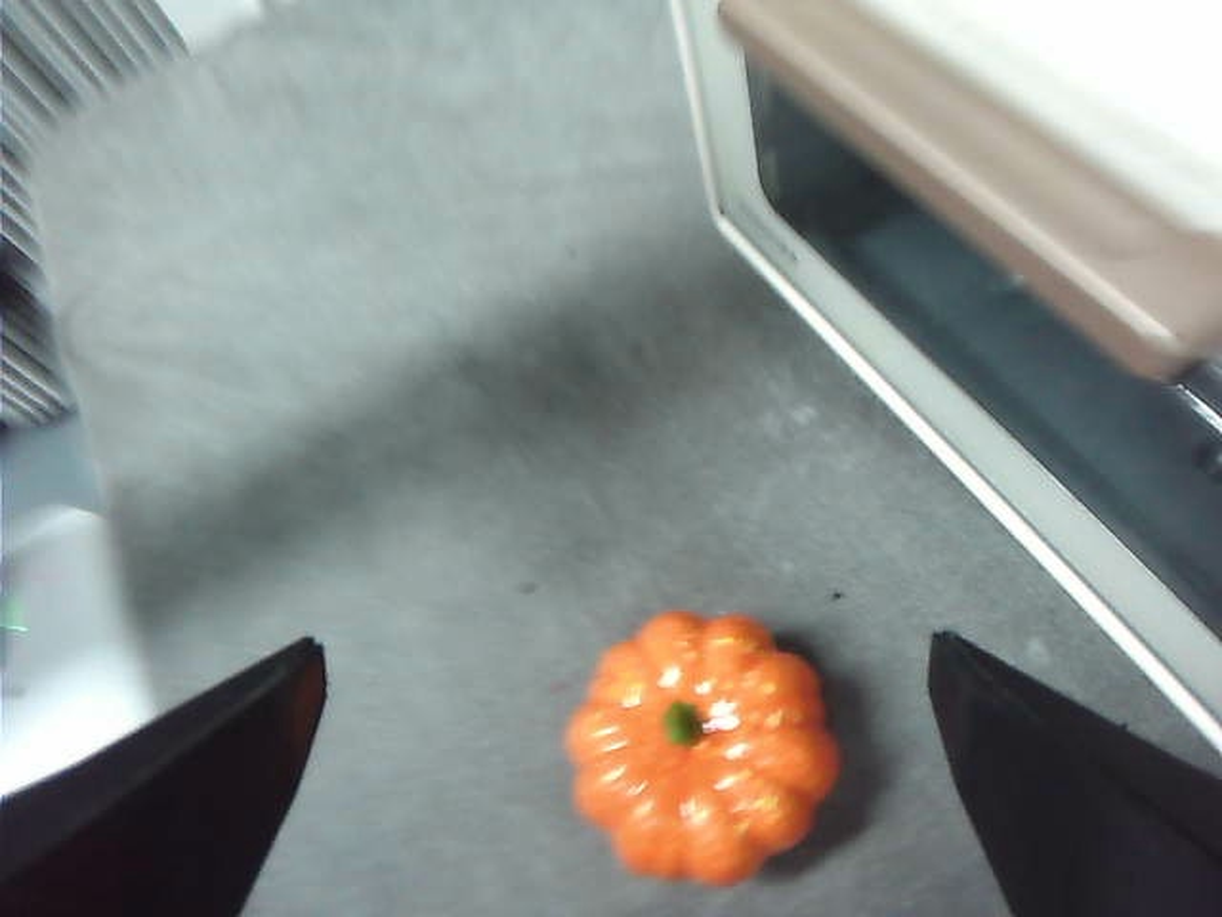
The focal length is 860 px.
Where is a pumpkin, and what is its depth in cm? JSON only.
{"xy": [701, 770], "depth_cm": 25.4}
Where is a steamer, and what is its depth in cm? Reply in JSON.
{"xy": [917, 402], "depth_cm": 31.2}
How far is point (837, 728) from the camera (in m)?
0.30
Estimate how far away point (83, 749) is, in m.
0.35
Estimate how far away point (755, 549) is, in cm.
33.7
